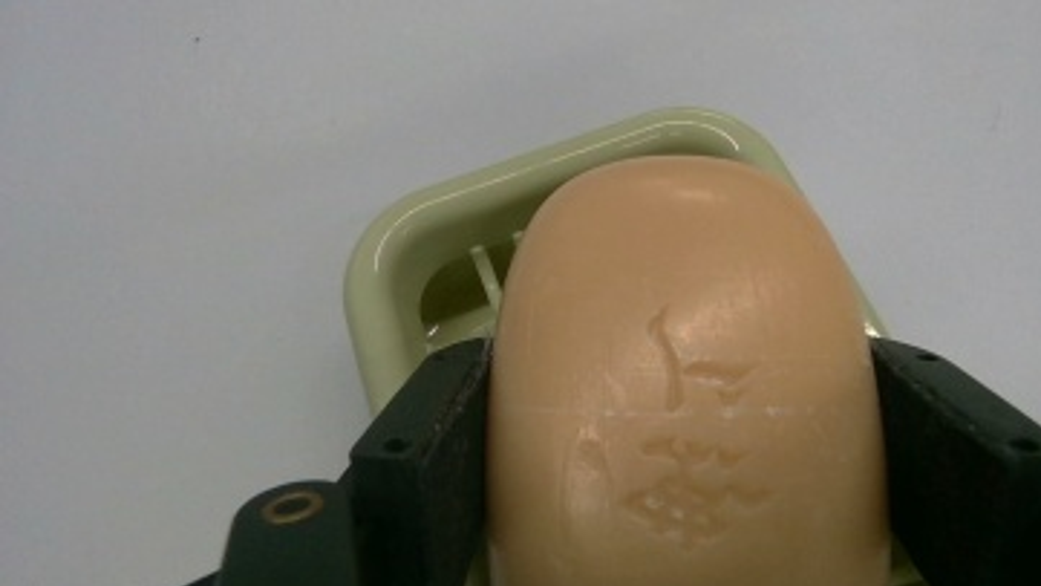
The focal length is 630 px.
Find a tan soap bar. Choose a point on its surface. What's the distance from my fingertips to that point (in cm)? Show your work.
Where the fingertips would meet: at (664, 388), depth ~ 11.4 cm
Tan soap bar: at (690, 489), depth ~ 7.1 cm
Forward = object depth - fingertip depth = 7.1 - 11.4 = -4.3 cm
Right of the fingertips ~ -0.1 cm
Down from the fingertips ~ 0.9 cm
Total distance = sqrt(forward**2 + right**2 + down**2) = sqrt((-4.3)**2 + (-0.1)**2 + 0.9**2) = 4.4 cm
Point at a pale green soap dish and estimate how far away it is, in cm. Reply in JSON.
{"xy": [433, 249], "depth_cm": 11.7}
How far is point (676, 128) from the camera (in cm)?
12.0
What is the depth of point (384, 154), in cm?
15.6
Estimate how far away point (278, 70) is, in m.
0.165
